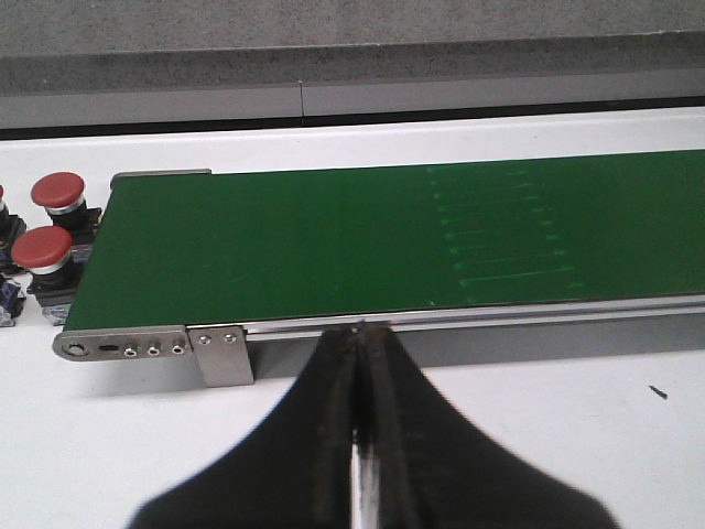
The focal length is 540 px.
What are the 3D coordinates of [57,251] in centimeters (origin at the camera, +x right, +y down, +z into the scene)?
(-20.2, 0.8, 37.3)

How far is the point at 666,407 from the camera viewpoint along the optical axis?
377 millimetres

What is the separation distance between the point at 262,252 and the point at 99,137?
321mm

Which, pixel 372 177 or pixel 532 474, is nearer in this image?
pixel 532 474

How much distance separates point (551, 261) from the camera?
0.376m

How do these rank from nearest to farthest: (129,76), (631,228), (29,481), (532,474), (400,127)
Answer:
(532,474)
(29,481)
(631,228)
(129,76)
(400,127)

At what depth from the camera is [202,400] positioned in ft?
1.237

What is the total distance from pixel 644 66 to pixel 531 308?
384 millimetres

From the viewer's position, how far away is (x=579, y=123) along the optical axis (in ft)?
2.001

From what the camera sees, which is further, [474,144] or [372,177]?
[474,144]

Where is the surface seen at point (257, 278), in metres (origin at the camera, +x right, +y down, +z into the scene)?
(-0.065, 0.026, 0.364)

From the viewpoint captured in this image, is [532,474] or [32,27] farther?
[32,27]

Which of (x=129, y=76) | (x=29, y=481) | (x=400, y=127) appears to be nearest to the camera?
(x=29, y=481)

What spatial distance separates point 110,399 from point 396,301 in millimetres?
209

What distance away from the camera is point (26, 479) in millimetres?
338

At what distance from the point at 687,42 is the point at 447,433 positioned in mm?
638

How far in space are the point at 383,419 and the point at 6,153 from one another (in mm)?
622

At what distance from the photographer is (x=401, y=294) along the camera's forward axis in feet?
1.166

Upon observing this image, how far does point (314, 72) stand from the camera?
559mm

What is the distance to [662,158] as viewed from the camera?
1.500ft

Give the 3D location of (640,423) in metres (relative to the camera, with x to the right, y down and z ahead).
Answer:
(0.194, 0.124, 0.368)

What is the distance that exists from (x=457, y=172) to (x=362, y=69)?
183 millimetres

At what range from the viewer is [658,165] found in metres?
0.451
